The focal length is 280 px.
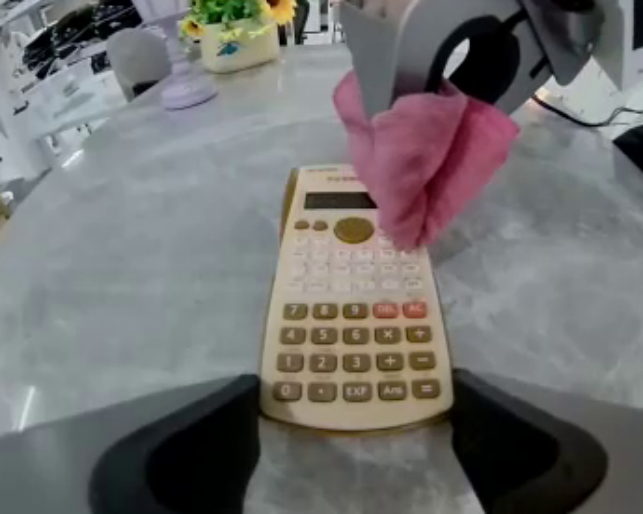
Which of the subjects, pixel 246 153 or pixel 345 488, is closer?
pixel 345 488

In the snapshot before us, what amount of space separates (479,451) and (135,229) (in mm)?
229

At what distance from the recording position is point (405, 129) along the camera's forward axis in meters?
0.098

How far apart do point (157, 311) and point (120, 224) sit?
0.311 feet

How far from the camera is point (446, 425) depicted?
10.1 cm

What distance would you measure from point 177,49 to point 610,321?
495 millimetres

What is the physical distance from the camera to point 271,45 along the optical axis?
41.0cm

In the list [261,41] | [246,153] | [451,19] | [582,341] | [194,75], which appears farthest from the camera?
[261,41]

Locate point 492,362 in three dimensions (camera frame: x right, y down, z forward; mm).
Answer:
(78, 50, 113)

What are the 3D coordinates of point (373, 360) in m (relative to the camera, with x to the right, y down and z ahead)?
(0.019, 0.040, 0.104)

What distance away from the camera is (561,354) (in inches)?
4.28

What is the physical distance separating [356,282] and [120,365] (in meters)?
0.127

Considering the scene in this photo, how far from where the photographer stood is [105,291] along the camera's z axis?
156 mm

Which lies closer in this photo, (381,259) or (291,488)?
(291,488)

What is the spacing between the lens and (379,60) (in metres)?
0.103

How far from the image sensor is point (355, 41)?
0.397 feet

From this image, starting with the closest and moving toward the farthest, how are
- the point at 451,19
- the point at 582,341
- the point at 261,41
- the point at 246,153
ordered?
the point at 451,19 → the point at 582,341 → the point at 246,153 → the point at 261,41

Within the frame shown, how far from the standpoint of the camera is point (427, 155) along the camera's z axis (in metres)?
0.106

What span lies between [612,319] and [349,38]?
22.0 cm

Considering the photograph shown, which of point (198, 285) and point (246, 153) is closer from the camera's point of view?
point (198, 285)

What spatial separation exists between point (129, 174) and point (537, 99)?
0.526m

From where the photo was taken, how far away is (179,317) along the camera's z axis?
14.3 centimetres

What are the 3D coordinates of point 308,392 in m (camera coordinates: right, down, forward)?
(-0.005, 0.049, 0.099)
